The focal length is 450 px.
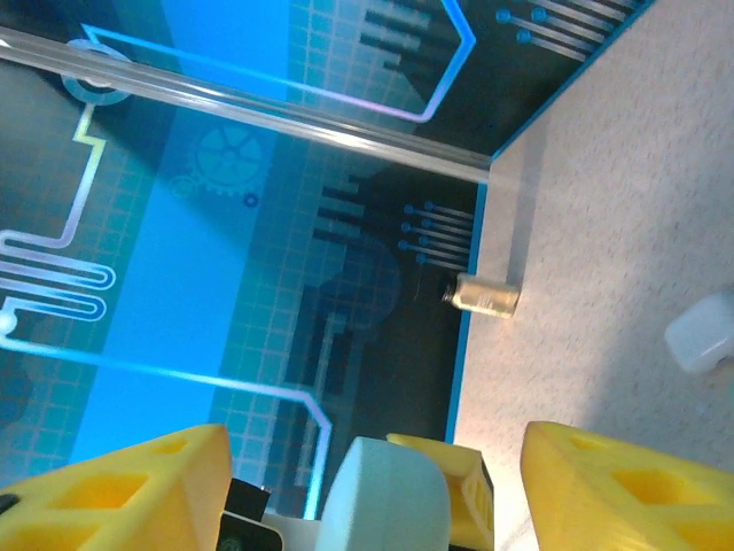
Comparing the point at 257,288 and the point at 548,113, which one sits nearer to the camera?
the point at 548,113

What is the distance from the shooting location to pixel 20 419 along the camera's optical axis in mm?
695

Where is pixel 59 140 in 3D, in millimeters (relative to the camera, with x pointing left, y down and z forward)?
(552, -249, 792)

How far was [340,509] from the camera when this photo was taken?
107mm

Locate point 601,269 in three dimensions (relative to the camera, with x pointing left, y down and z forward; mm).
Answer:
(-244, -11, 467)

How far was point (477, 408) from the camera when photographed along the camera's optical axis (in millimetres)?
683

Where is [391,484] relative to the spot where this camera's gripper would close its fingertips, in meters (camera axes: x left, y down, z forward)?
(-0.004, 0.012, 0.010)

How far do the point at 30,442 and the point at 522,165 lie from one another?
0.887m

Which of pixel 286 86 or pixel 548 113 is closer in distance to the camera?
pixel 548 113

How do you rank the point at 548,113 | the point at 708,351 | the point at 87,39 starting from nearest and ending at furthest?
the point at 708,351, the point at 548,113, the point at 87,39

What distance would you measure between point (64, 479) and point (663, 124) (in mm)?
514

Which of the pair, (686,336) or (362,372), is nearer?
(686,336)

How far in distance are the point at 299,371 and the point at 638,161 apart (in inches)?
23.20

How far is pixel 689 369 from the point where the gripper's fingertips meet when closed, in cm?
32.7

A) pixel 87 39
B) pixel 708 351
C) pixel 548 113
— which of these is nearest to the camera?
pixel 708 351

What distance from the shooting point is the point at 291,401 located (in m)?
0.776

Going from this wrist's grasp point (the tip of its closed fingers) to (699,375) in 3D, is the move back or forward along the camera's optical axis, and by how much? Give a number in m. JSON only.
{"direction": "forward", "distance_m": 0.237}

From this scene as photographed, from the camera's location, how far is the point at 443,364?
840mm

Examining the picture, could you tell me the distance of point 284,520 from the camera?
7.85 inches

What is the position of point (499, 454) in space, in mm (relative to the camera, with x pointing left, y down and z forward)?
(-173, 230, 590)

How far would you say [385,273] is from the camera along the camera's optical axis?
85.1 cm

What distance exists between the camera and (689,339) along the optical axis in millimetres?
321

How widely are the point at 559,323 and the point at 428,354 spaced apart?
0.345 m

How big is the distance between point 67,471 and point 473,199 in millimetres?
908

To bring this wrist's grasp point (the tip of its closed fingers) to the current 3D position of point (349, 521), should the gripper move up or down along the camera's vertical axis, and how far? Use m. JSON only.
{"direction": "down", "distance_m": 0.019}

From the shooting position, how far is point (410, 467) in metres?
0.107

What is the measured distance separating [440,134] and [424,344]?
1.313 feet
